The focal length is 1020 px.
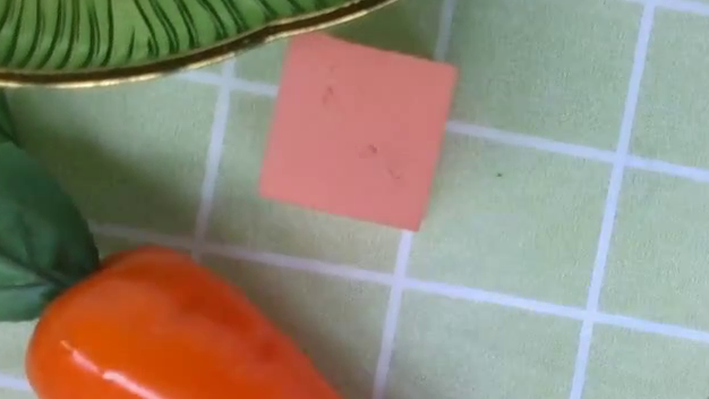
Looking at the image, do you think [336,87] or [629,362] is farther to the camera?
[629,362]

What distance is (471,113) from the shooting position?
0.814ft

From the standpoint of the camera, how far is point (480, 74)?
248 millimetres

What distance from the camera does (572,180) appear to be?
24.6 centimetres

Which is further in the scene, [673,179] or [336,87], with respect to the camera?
[673,179]

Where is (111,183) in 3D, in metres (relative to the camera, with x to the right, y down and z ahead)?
(-0.056, -0.004, 0.254)

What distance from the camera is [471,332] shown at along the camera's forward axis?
9.77 inches

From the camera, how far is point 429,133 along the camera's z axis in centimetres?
21.4

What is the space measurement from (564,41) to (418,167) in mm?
58

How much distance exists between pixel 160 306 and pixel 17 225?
3.5cm

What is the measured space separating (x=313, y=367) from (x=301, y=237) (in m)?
0.034

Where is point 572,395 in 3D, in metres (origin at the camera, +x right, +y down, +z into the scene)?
(0.053, 0.048, 0.246)

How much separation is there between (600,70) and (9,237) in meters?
0.137

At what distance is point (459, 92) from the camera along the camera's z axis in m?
0.248

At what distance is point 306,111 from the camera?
215 mm

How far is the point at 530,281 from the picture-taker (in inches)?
9.72

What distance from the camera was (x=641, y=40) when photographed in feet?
0.802

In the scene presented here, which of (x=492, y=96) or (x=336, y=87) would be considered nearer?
(x=336, y=87)

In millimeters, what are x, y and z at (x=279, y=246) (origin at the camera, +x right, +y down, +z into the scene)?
(-18, 11, 251)

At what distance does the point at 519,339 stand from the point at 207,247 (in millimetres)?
78

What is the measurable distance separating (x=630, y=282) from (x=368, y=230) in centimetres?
6.5
